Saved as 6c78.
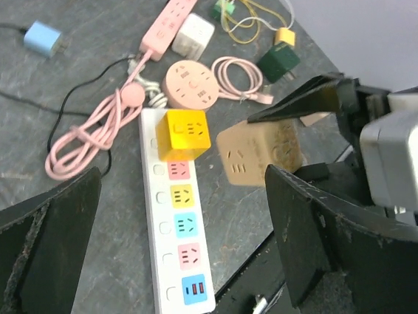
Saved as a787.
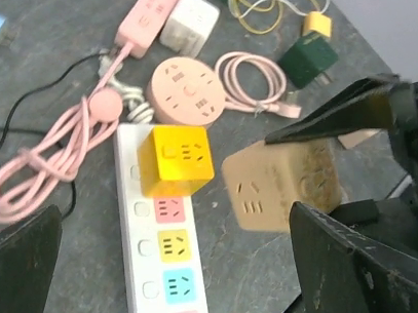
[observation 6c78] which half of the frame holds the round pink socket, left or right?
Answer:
Left.
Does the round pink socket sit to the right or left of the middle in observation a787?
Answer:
Left.
